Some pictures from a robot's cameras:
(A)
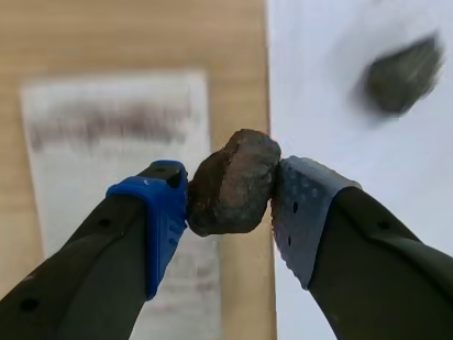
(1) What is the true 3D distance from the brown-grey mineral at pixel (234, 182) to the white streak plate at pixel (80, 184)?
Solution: Roughly 5.5 cm.
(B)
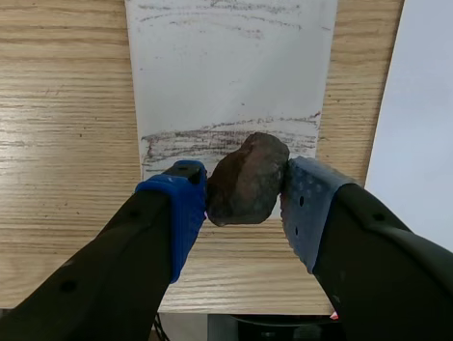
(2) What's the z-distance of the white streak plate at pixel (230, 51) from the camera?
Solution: Roughly 11.7 cm.
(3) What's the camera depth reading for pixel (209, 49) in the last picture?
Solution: Roughly 11.7 cm.
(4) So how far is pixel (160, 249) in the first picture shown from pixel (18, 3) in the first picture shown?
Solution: Roughly 9.5 cm.
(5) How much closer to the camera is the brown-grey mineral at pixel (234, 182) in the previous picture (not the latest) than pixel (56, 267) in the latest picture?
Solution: 4.3 cm.
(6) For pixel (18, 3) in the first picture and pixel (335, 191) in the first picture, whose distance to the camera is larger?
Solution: Pixel (18, 3) in the first picture.
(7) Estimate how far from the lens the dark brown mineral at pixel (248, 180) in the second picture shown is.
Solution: Roughly 12.7 cm.
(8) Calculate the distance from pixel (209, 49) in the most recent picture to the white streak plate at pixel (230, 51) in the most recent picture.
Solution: Roughly 0.7 cm.
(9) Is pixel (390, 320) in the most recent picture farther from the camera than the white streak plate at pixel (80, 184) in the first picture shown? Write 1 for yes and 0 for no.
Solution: 0
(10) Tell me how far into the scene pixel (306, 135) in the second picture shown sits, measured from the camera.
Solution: Roughly 13.0 cm.
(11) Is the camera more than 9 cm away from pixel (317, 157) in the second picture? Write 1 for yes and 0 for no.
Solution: 1
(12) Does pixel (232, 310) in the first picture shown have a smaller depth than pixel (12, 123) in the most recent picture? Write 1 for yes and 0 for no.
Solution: 0
